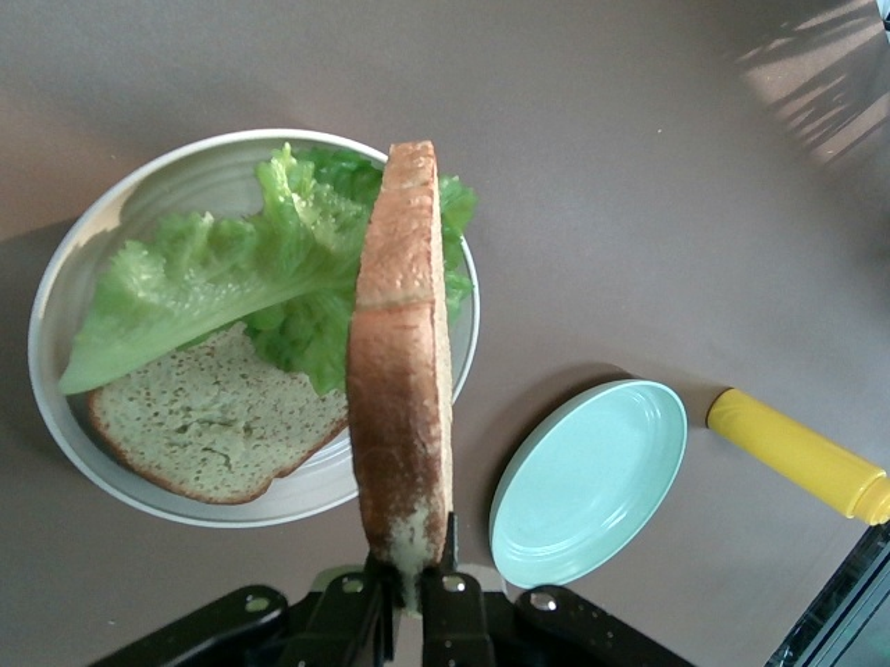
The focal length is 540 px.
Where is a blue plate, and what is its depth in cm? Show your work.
Location: (591, 473)
Edges: (498, 568), (673, 393)
Size in pixels = √((673 − 498)² + (568 − 393)²) = 247 px
True size ≈ 20.1 cm
Distance = focal length × true size / size in pixels = 540 × 20.1 / 247 = 43.9 cm
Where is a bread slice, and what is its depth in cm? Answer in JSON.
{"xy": [399, 350], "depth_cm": 10.2}
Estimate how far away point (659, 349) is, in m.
0.446
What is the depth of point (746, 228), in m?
0.435
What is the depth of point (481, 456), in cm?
39.3
